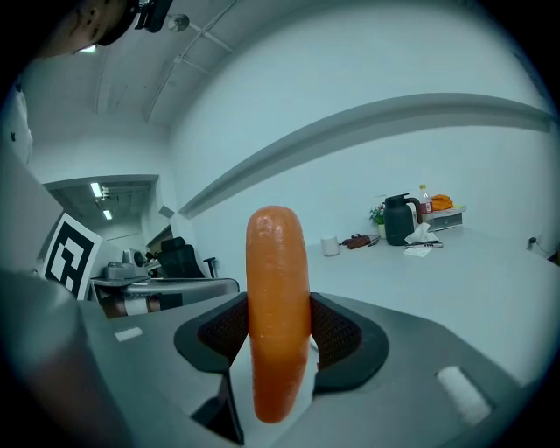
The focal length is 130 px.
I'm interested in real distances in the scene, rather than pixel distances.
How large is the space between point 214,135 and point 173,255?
57.98 inches

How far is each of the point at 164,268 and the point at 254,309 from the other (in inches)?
72.63

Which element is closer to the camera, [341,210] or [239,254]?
[341,210]

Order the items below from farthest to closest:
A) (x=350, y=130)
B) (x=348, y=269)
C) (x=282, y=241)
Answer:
(x=350, y=130)
(x=348, y=269)
(x=282, y=241)

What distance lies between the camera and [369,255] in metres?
0.465

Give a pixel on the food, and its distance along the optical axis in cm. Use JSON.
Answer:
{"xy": [278, 325], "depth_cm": 7.8}

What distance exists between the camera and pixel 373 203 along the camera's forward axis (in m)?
0.659

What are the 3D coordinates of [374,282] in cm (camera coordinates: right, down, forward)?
(26.1, 15.9, 30.2)

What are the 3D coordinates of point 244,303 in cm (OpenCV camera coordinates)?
(-2.7, 6.0, 9.0)

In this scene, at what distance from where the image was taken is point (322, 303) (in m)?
0.081

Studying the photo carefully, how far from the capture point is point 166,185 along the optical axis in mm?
1497

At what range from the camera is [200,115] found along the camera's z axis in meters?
1.093

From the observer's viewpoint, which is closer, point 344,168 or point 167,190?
point 344,168

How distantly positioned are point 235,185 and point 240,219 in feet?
1.008

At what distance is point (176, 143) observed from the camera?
1.434m

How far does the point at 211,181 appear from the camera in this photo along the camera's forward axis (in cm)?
109.5

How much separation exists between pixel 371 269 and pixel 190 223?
210.0 centimetres

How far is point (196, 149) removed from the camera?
1.175m
